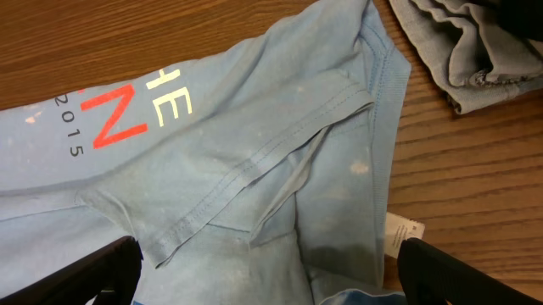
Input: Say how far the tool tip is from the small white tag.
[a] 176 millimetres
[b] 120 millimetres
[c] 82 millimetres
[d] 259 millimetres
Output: b
